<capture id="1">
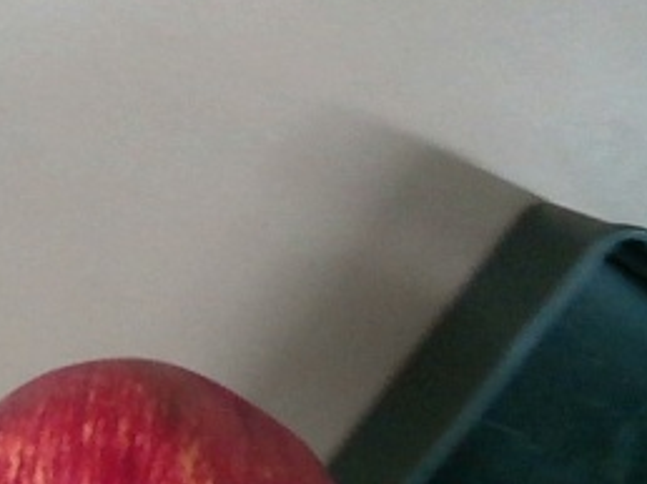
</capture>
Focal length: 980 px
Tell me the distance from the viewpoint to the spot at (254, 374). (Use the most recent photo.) That's 17.1 inches.
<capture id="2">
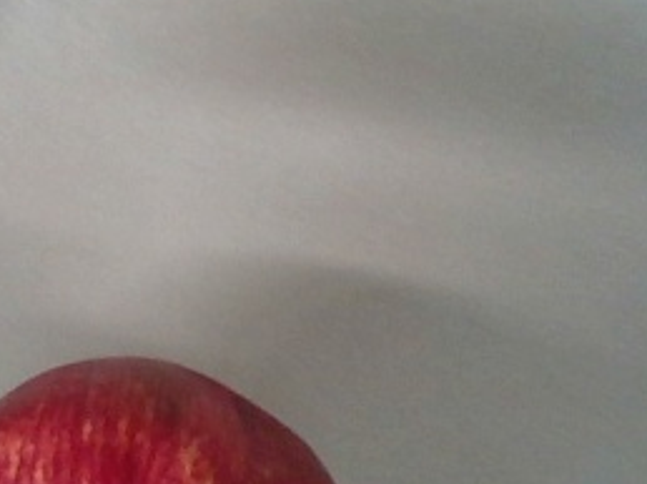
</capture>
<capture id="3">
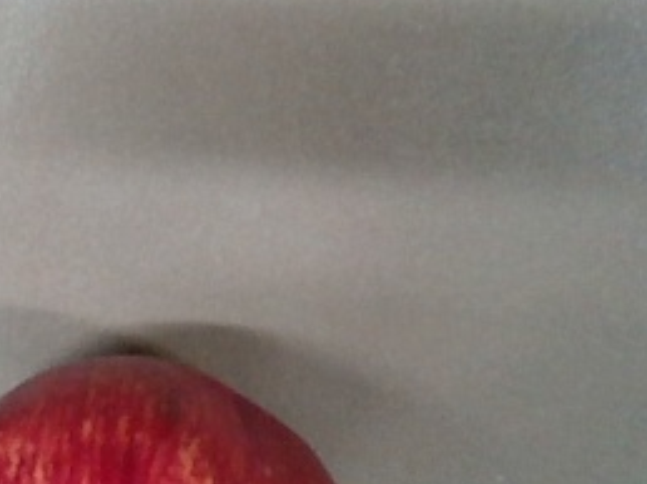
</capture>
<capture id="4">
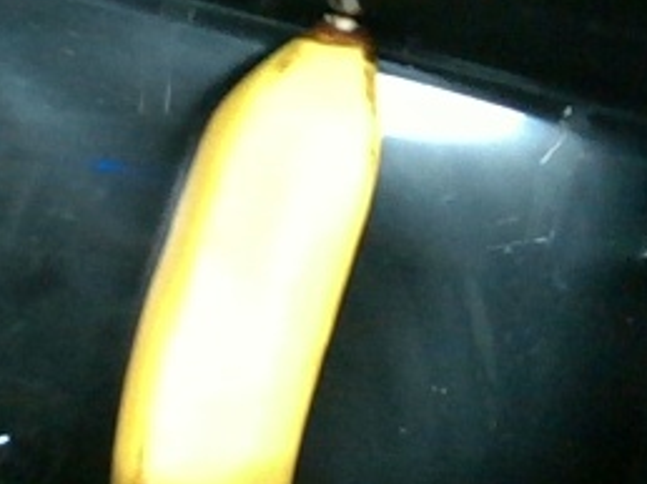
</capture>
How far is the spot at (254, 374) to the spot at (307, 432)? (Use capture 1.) Estimated: 1.4 inches.
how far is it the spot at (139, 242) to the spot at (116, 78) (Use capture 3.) Straight line: 1.2 inches.
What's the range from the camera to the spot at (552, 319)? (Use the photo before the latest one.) 7.2 inches.
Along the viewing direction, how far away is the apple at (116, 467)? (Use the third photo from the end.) Around 5.0 inches.
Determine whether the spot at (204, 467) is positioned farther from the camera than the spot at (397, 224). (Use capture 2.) no
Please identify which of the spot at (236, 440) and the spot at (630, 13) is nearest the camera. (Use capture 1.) The spot at (236, 440), by the look of it.
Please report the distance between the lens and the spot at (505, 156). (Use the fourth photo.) The camera is 9.1 inches from the spot at (505, 156).
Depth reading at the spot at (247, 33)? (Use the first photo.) Around 15.7 inches.
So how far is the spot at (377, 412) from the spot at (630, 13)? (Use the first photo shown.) approx 7.7 inches
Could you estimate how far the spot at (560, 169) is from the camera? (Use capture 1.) I'd say 16.6 inches.
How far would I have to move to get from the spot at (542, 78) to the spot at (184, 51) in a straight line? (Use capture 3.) roughly 2.4 inches
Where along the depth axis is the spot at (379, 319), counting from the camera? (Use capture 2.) The spot at (379, 319) sits about 9.8 inches away.
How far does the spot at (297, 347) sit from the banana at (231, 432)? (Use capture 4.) roughly 0.8 inches
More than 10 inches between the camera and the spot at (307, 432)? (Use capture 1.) yes
